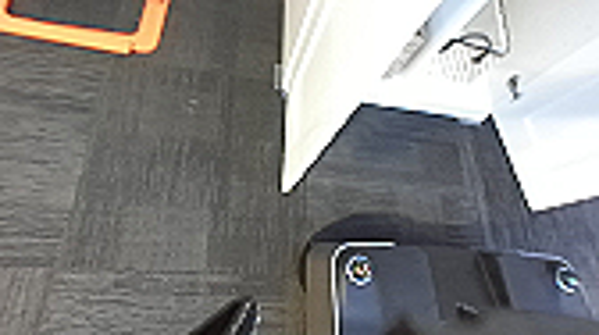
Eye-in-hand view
distance from point (108, 219) to the dark carpet at (133, 179) is roughly 11.9cm
The z-distance from the camera to the dark carpet at (133, 179) is 87.1cm.
When point (87, 26) and point (105, 240) are compared by camera distance, the farther is point (87, 26).
The estimated depth of point (276, 155) from the camera is 100.4cm.
The picture puts point (108, 219) at a depth of 82.4cm.
